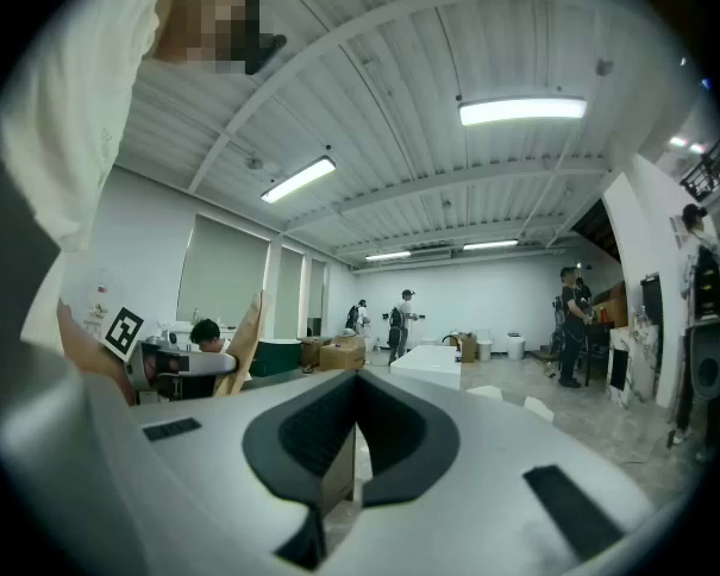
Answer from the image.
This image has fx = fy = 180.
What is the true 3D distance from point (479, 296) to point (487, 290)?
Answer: 0.29 m
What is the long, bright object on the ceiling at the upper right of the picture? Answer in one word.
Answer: Light
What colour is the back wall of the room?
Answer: The back wall is white.
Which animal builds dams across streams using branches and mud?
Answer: The beaver
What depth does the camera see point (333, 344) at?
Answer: 3.70 m
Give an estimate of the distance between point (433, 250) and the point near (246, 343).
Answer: 4.89 m
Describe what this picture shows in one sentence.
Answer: A wide fisheye view past a grey and black gripper shows a large white room with several people standing around, cardboard boxes, a white table and long ceiling lights.
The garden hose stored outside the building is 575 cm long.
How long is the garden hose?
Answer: 575 cm
